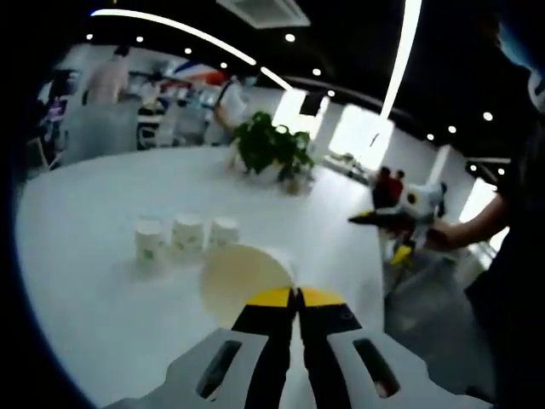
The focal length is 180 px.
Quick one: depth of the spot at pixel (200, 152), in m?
0.971
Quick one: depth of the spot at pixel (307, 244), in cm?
48.8
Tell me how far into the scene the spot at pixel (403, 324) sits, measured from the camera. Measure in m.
0.265
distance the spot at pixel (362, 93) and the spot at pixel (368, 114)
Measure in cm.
83.2
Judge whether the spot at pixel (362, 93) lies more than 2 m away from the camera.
yep
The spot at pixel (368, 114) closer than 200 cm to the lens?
nope
